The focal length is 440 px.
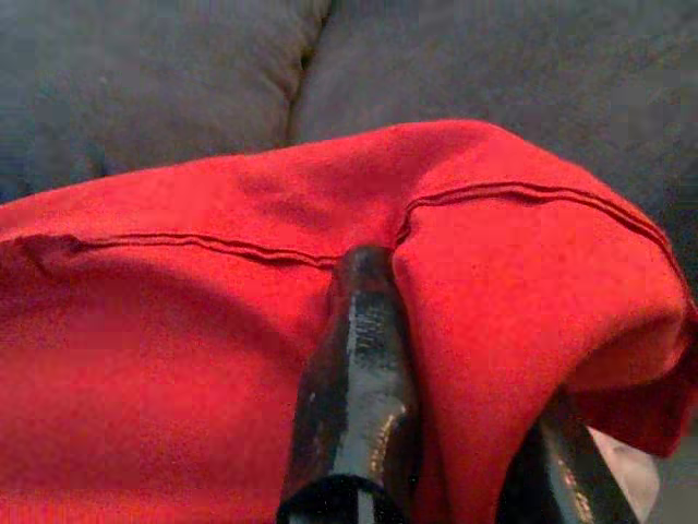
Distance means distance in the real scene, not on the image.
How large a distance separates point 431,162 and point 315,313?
0.145 ft

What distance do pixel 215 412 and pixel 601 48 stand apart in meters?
0.261

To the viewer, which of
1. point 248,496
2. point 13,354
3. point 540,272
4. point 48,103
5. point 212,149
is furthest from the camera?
point 212,149

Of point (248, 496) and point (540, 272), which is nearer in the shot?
point (540, 272)

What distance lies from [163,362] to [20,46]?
16.9 cm

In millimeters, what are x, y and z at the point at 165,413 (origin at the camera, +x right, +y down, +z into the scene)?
(-37, 32, 88)

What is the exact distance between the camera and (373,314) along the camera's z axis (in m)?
0.064

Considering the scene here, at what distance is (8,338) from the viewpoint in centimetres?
10.6

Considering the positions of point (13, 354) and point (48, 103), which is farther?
point (48, 103)

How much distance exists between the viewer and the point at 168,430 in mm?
86

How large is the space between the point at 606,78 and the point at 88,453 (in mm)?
263

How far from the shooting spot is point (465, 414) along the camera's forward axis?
5.5 cm

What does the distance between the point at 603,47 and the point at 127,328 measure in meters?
0.264

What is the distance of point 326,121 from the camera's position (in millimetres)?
279

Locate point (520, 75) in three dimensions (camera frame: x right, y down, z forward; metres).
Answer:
(0.096, -0.099, 0.242)

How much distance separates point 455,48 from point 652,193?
147 mm

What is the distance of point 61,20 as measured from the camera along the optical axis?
0.199 meters

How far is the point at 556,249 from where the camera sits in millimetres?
63

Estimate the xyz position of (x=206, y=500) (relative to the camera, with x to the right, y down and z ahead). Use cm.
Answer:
(-2.6, 4.6, 8.2)

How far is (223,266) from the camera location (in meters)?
0.100

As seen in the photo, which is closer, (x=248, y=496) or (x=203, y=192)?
(x=248, y=496)

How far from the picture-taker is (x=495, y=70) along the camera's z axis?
0.251 metres

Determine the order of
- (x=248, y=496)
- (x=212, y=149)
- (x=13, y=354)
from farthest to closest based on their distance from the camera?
(x=212, y=149) → (x=13, y=354) → (x=248, y=496)
